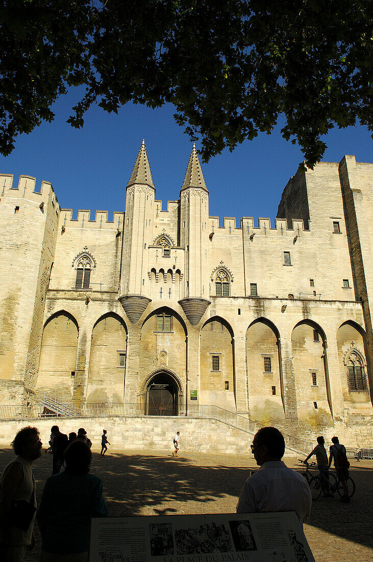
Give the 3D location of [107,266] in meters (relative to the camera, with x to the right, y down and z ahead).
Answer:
(-5.63, -1.04, 29.61)

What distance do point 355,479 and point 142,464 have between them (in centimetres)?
804

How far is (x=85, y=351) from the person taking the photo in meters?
26.2

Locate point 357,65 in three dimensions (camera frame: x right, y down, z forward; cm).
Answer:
(337, -425, 815)

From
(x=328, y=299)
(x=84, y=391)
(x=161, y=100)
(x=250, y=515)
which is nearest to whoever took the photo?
(x=250, y=515)

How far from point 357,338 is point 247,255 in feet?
32.5

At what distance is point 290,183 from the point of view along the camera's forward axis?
124ft

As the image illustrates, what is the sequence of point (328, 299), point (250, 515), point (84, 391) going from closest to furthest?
point (250, 515), point (84, 391), point (328, 299)

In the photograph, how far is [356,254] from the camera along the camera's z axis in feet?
103

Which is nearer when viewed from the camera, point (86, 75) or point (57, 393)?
point (86, 75)

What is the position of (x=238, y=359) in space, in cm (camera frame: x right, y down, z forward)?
(345, 523, 2738)

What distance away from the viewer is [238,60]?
8.74 meters

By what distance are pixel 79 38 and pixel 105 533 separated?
9173mm

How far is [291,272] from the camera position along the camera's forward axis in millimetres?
31203

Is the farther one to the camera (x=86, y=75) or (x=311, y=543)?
(x=86, y=75)

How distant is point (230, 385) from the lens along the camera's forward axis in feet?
91.0

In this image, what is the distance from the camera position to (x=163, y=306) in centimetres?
2783

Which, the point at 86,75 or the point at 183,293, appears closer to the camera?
the point at 86,75

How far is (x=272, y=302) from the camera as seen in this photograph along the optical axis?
2919 centimetres

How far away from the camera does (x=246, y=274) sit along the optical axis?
3061 centimetres

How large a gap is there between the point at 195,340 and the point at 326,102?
20215 millimetres

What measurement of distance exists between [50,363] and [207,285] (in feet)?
37.7

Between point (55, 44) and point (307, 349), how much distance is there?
2559 cm
